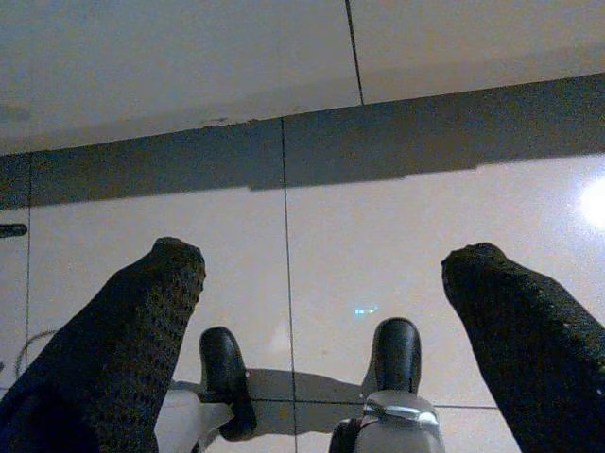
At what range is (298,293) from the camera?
25.36 inches

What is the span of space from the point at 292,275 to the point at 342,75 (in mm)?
332

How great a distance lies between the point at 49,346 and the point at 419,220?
59.8 centimetres

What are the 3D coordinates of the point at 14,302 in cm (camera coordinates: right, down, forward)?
(-59.2, 17.3, 78.3)

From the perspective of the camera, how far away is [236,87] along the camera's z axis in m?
0.510

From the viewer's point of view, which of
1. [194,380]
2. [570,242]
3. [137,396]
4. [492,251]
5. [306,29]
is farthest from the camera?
[194,380]

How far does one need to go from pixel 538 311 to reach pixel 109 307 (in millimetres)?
78

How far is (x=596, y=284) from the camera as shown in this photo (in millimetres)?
556

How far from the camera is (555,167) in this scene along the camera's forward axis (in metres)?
0.582

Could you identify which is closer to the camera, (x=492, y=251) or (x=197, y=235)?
(x=492, y=251)

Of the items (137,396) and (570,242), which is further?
(570,242)

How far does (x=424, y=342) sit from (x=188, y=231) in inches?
17.78

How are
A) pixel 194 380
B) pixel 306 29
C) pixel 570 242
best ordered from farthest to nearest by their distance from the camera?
1. pixel 194 380
2. pixel 570 242
3. pixel 306 29

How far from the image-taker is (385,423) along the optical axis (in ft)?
1.048

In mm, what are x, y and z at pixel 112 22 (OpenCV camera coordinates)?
(-184, -193, 370)

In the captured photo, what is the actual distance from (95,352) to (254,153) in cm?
64.6

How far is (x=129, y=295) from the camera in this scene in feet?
0.236

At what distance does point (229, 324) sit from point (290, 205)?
0.772 ft

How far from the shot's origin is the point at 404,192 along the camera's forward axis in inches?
24.51

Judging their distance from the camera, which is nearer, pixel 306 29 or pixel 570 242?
pixel 306 29

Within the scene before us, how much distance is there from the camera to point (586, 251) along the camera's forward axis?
1.832ft

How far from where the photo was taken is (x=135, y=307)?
0.227 feet

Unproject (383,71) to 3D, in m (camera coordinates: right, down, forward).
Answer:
(0.106, -0.190, 0.485)
